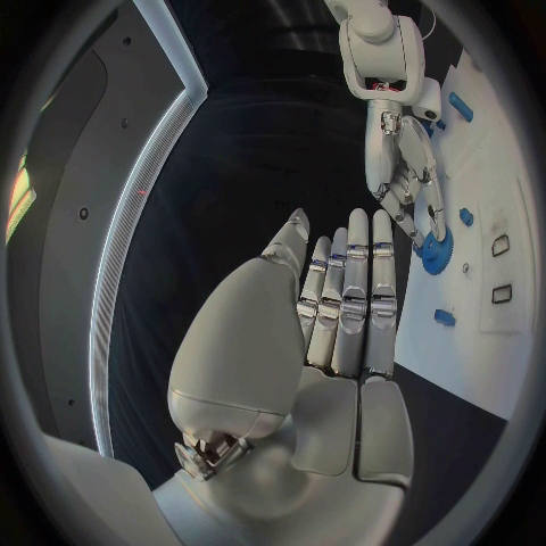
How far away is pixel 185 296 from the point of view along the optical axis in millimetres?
635

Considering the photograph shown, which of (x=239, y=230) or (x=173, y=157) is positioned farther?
(x=173, y=157)

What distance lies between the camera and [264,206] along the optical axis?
0.61 meters

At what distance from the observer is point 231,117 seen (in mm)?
801

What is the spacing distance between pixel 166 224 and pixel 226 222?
440mm

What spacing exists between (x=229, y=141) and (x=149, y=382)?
119.0 cm

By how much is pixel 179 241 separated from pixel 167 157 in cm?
73.4

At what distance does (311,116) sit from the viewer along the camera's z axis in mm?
652

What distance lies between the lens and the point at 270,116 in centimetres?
71.6

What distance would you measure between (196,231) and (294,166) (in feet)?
1.69

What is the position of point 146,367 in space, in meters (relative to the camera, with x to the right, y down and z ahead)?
(-0.732, 0.429, 0.625)

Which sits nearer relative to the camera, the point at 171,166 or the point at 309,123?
the point at 309,123

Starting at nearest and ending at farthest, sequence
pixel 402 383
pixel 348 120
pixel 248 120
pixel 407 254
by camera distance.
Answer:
pixel 402 383
pixel 407 254
pixel 348 120
pixel 248 120

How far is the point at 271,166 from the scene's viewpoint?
0.64 metres

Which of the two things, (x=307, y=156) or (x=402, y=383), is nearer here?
(x=402, y=383)

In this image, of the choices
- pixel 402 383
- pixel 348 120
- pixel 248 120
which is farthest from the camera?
pixel 248 120

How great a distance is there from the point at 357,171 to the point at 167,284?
986mm

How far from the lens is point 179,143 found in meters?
0.91

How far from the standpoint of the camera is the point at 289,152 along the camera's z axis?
63.5cm

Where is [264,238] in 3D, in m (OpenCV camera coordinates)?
(-0.044, -0.108, 0.590)

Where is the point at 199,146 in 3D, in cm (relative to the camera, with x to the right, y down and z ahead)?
(-50.4, -67.2, 81.9)

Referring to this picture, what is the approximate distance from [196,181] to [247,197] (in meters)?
0.38

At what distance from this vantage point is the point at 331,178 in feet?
1.86
